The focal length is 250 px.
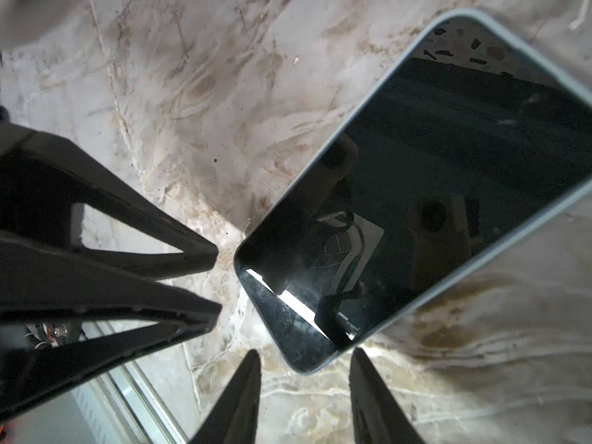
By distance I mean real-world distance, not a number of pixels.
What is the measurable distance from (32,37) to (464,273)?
0.51m

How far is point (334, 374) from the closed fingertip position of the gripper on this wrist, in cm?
4.9

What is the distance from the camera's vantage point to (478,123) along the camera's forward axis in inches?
3.46

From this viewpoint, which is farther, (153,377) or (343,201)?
(153,377)

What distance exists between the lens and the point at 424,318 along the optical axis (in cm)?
10.7

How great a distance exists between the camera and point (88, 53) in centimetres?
25.0

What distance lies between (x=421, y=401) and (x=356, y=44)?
0.512 feet

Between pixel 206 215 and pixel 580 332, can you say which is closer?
pixel 580 332

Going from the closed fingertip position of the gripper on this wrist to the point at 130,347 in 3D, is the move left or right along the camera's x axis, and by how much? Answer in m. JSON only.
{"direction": "left", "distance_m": 0.065}

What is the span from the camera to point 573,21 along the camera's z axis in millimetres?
78

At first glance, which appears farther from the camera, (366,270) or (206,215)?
(206,215)

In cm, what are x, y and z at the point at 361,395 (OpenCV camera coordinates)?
(2.0, 5.0, 7.6)

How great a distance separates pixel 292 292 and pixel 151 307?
2.57 inches

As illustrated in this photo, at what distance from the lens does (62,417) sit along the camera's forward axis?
33.6 cm

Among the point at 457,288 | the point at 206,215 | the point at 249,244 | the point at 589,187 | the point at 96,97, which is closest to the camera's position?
the point at 589,187

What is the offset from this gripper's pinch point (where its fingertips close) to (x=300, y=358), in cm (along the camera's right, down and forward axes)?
(0.0, 1.6, 3.5)

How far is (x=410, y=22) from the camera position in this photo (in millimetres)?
103

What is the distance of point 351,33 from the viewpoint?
0.380 ft

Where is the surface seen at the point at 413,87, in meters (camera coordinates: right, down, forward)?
(0.048, -0.051, 0.099)

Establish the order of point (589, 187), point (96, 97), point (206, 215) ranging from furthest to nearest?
point (96, 97) → point (206, 215) → point (589, 187)

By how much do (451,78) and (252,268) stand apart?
12.5 cm

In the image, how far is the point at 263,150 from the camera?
0.15m

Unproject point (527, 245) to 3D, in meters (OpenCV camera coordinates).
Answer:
(0.085, 0.008, 0.087)

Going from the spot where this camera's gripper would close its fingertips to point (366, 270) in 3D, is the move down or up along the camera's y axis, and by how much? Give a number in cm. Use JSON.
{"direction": "up", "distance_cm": 2.9}

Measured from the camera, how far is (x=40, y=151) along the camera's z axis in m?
0.09

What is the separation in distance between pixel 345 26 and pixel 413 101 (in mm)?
51

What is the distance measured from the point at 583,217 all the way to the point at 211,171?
181mm
